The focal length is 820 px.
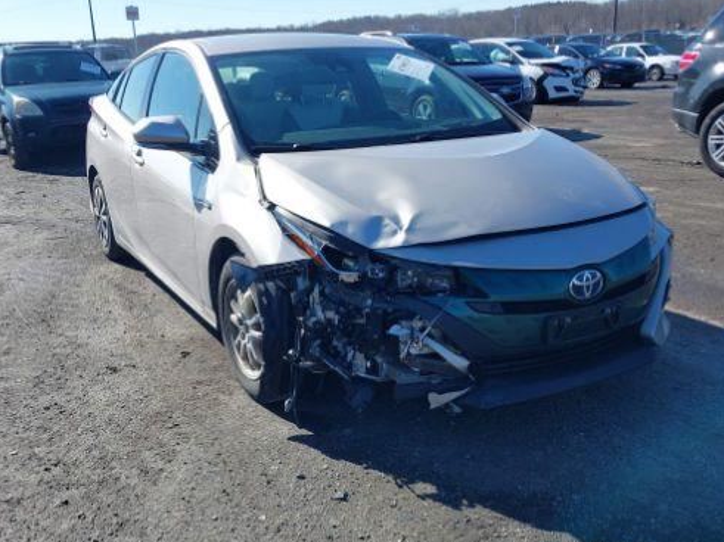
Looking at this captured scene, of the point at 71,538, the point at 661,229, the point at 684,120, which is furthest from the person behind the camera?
the point at 684,120

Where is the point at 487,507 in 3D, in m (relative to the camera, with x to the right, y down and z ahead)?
(0.50, 0.95, 3.30)

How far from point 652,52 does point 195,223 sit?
109 feet

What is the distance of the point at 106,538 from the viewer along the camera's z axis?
3.15m

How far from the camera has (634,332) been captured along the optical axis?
3824mm

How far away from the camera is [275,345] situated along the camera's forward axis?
3.73 metres

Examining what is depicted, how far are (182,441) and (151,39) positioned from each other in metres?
66.3

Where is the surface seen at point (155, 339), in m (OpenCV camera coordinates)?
(-1.32, 0.44, 5.19)

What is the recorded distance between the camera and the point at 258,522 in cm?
324

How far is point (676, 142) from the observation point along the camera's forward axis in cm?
1344

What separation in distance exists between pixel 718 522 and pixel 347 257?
1.78 m

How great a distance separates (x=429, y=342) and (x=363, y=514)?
0.74 meters

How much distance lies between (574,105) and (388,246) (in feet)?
64.3

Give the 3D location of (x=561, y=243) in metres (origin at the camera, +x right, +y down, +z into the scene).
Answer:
(0.84, -0.12, 3.55)

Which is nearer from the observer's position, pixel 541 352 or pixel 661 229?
pixel 541 352

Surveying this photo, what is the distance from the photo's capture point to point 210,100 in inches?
180

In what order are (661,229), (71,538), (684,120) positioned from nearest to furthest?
1. (71,538)
2. (661,229)
3. (684,120)

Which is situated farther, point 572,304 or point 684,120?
point 684,120

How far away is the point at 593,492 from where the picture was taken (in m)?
3.38

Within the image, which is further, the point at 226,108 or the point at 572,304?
the point at 226,108

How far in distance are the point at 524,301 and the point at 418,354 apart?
487mm

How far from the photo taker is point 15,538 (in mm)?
3158

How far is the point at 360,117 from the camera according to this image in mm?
4721
